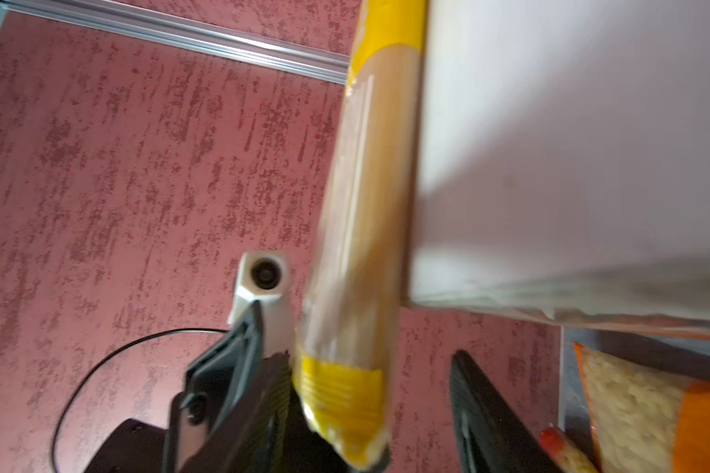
Projected onto the approach axis, the distance from the fingertips to the crosswise spaghetti bag seen at column 673, row 424 comes to four inches.
Taken left-right from the claw, the crosswise spaghetti bag seen at column 673, row 424 is located eleven inches to the right.
Going by the hand-eye camera, the hand must shift toward the crosswise spaghetti bag seen at column 673, row 424 down.
